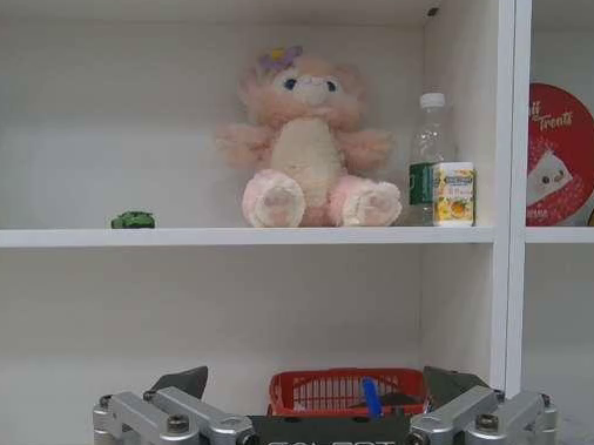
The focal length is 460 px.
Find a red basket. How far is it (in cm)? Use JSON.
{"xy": [299, 392], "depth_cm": 75.6}
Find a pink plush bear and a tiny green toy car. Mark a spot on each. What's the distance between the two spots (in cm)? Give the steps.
Pink plush bear: at (303, 145), depth ≈ 62.5 cm
Tiny green toy car: at (146, 218), depth ≈ 59.3 cm
Gap in the image plane ≈ 22.8 cm
Depth gap = 62.5 - 59.3 = 3.2 cm
Distance = sqrt(gap in the image plane^2 + depth gap^2) = sqrt(22.8^2 + 3.2^2) = 23.0 cm
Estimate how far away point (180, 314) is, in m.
0.752
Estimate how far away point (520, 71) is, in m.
0.517
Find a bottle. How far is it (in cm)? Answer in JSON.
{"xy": [433, 146], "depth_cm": 61.4}
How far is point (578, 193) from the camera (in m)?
0.703
